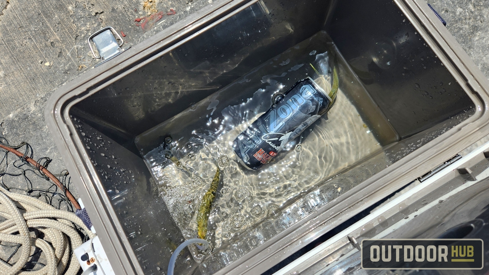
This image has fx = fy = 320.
> Determine the distance from the metal cooler latch seen at x=105, y=44 to the metal hinge seen at x=439, y=168.
Options: 0.450 m | 0.093 m | 0.266 m | 0.157 m
0.450 m
> narrower than 0.09 m, the metal cooler latch?
Options: No | Yes
Yes
> From the image, estimate how long the metal hinge seen at x=439, y=168 really is.
Options: 0.060 m | 0.111 m
0.060 m
